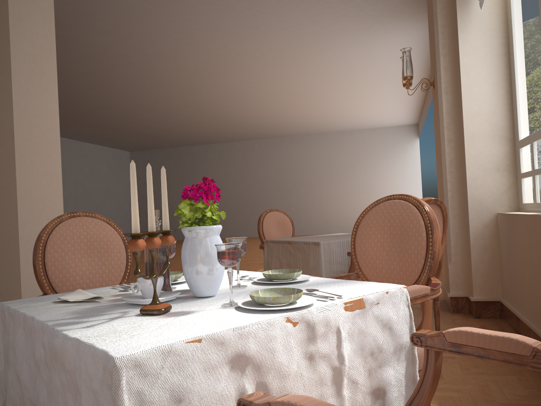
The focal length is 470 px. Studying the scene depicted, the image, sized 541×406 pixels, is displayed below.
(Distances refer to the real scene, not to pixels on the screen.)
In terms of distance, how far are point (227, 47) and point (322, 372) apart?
8.42 metres

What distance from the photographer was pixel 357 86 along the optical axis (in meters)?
11.9

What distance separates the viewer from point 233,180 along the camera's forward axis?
19511 millimetres

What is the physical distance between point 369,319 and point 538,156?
249 centimetres

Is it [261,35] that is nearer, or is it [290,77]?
[261,35]

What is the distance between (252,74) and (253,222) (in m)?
9.61

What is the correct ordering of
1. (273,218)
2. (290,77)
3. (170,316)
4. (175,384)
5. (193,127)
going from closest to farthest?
(175,384) < (170,316) < (273,218) < (290,77) < (193,127)

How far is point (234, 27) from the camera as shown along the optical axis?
776cm

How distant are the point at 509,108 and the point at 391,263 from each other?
7.80ft

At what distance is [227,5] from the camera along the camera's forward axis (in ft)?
22.7

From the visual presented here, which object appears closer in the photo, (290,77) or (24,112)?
(24,112)

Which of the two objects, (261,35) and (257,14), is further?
(261,35)

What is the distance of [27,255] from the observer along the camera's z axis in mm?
4702

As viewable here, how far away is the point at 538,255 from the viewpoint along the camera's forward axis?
2.55m

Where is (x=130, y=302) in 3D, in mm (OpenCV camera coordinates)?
(-330, 221, 1104)

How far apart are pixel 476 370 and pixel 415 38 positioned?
299 inches

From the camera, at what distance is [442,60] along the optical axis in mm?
3808

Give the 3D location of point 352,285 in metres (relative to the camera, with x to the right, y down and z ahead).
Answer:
(0.22, 0.20, 1.24)

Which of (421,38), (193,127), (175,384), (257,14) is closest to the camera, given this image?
(175,384)

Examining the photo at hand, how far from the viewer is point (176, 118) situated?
47.3 ft

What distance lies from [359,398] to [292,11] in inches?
280

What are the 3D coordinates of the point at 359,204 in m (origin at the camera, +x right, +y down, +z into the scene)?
(3.45, -0.17, 18.17)

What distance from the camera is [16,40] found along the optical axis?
15.5ft
